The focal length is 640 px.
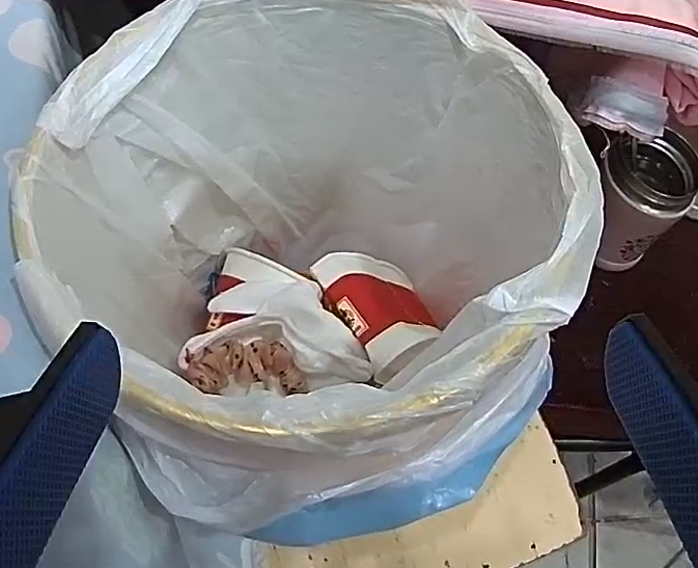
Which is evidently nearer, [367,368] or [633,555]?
[367,368]

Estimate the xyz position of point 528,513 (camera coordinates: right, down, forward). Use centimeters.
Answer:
(12.5, 16.9, 43.1)

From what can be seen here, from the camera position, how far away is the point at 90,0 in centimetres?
35.7

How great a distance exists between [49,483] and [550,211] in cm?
23.7

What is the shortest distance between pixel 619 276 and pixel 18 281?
1.655 feet

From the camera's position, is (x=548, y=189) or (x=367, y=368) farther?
(x=367, y=368)

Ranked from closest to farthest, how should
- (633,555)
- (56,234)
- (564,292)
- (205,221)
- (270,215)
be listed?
(564,292) < (56,234) < (205,221) < (270,215) < (633,555)

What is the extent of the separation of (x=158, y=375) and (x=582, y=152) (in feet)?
0.630

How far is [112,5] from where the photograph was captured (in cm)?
35.9

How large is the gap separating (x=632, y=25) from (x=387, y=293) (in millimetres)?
217

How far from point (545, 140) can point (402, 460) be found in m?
0.156

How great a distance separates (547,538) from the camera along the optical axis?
0.423 metres

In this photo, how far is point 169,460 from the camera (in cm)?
24.0

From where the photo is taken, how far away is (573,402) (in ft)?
1.661

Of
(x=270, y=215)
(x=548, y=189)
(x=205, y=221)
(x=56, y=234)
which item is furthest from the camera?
(x=270, y=215)

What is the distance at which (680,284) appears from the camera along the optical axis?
55.9cm

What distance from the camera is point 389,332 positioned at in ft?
1.238

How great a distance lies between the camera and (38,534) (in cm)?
8.3

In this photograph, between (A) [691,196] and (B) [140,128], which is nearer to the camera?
(B) [140,128]

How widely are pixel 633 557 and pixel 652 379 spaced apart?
946mm

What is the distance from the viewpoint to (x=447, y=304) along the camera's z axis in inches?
17.16

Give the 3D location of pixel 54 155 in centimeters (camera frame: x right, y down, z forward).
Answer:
(-13.3, -5.3, 26.5)

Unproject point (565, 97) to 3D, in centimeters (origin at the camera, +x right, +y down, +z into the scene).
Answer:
(13.4, -11.2, 36.8)
